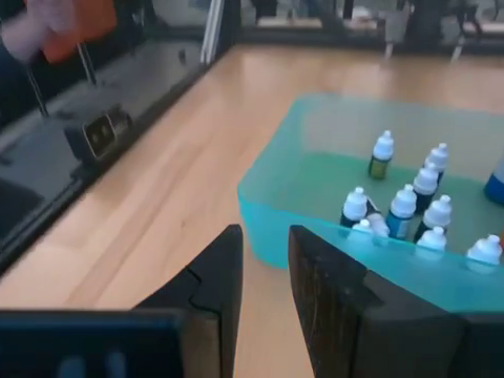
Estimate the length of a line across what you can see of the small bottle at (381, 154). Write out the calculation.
Actual size ≈ 4.6 cm
Edges: (374, 177), (390, 131)
Size in the image = √((390 - 374)² + (177 - 131)²) = 49 px
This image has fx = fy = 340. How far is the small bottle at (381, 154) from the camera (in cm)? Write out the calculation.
Distance from the camera = focal length · actual size / size in the image = 340 · 4.6 / 49 = 31.9 cm
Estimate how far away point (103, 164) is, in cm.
38.7
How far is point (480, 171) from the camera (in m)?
0.326
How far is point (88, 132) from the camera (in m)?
0.362
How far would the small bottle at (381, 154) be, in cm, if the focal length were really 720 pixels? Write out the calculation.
Distance from the camera = focal length · actual size / size in the image = 720 · 4.6 / 49 = 67.6 cm
